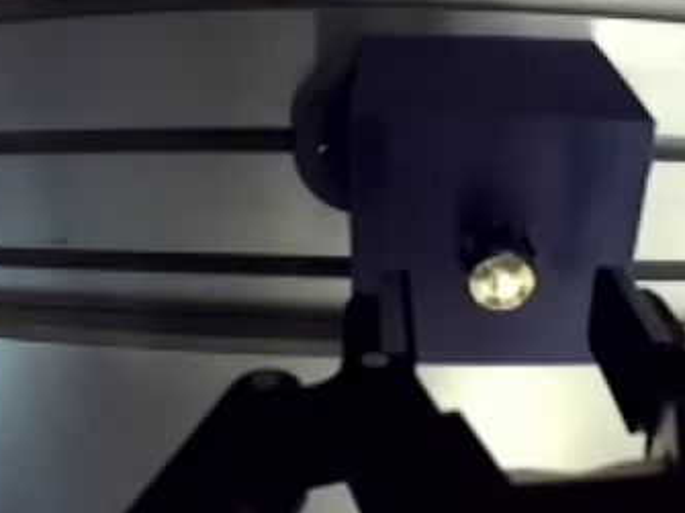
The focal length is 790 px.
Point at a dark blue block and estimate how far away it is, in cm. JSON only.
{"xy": [495, 176], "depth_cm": 18.8}
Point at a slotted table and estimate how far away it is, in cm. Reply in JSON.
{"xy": [15, 74], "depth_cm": 25.4}
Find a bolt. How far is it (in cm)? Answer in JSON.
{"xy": [501, 278], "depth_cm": 18.8}
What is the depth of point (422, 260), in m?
0.198
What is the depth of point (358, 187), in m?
0.190
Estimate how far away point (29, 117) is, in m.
0.261
